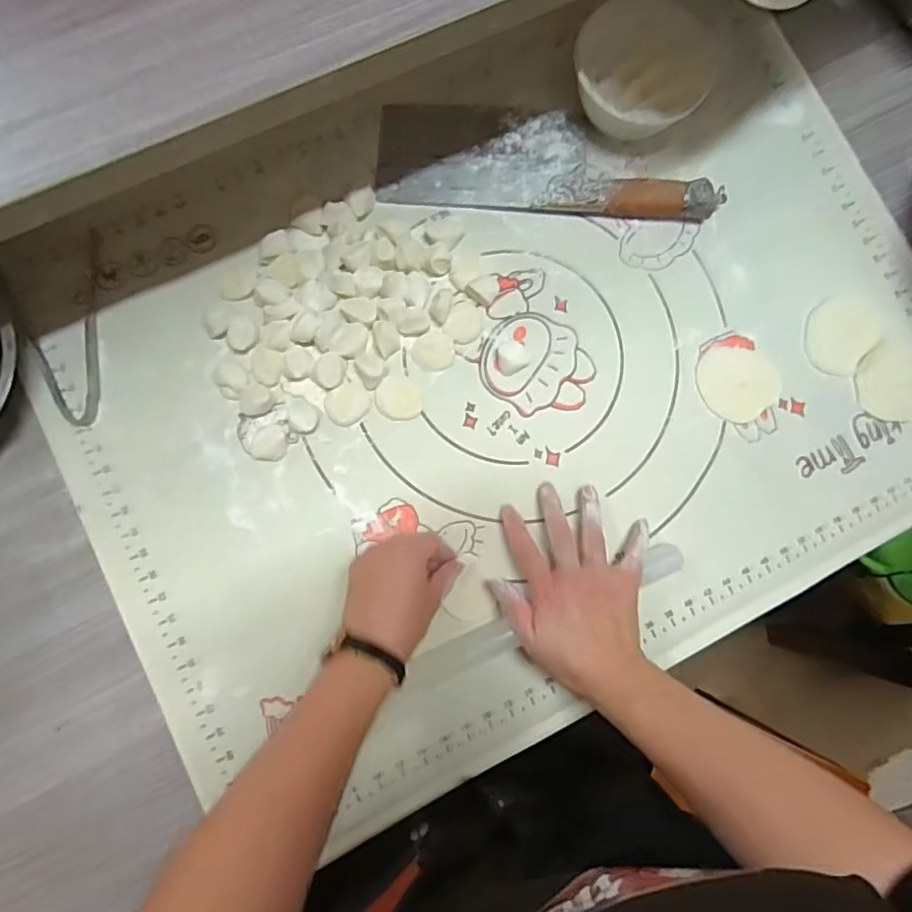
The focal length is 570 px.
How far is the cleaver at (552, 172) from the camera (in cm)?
53.1
